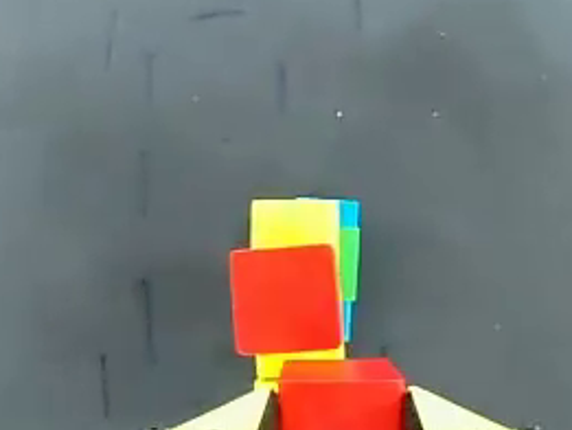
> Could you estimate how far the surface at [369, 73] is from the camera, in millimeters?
Maybe 256 millimeters.
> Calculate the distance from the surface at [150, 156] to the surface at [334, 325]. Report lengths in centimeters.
Around 18.1 centimeters.
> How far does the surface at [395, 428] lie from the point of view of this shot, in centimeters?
Estimated at 10.7 centimeters.
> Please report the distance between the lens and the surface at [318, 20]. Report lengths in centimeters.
About 26.4 centimeters from the camera.
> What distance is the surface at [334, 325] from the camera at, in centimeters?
The surface at [334, 325] sits about 12.5 centimeters away.
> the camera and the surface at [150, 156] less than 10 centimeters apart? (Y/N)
N
